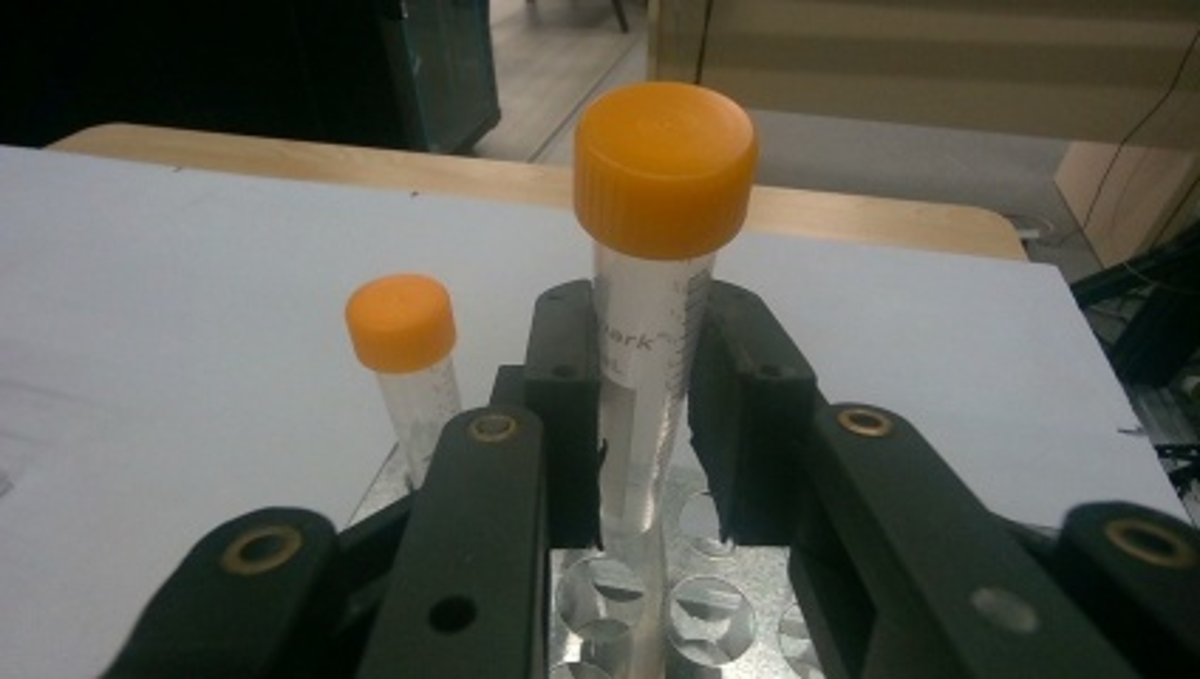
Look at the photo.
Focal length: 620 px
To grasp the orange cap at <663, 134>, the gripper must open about 0.7 in.
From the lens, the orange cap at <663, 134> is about 2.4 in away.
